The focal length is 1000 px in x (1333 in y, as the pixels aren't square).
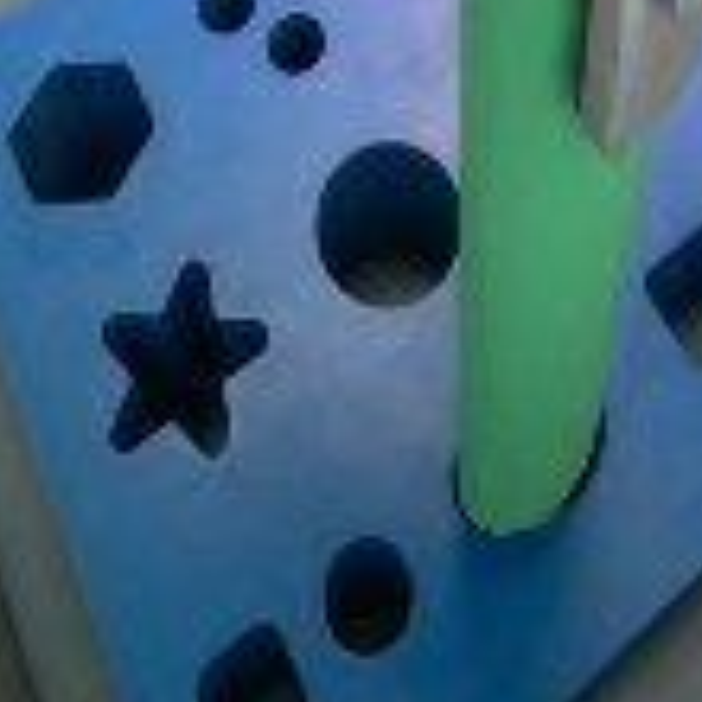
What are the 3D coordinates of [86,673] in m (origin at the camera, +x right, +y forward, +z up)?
(-0.075, 0.310, -0.069)

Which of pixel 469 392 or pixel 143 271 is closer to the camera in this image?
pixel 469 392

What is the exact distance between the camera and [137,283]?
11.60 inches

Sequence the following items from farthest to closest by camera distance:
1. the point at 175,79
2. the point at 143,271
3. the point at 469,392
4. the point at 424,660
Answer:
the point at 175,79, the point at 143,271, the point at 424,660, the point at 469,392

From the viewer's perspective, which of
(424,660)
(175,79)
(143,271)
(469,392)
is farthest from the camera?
(175,79)

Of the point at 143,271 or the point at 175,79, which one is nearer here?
the point at 143,271

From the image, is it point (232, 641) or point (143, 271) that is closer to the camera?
point (232, 641)

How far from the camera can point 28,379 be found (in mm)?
288

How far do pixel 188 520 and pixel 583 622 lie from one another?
10.3 centimetres

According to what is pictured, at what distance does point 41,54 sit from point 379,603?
0.545 ft

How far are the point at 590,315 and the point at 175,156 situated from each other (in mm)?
159

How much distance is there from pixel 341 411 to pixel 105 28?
0.419ft

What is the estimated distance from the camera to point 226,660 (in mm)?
265

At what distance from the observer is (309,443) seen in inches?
10.83

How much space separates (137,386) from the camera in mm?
307

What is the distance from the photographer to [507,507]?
0.801 ft

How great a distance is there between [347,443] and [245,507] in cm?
2.9

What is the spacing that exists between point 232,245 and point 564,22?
17.6 cm

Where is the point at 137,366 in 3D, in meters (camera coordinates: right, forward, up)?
(-0.062, 0.308, -0.003)

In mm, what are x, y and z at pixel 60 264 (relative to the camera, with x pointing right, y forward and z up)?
(-82, 299, 19)

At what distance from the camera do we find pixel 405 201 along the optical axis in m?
0.324

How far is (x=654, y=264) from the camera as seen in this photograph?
0.285 metres

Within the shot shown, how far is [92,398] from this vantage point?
0.284m
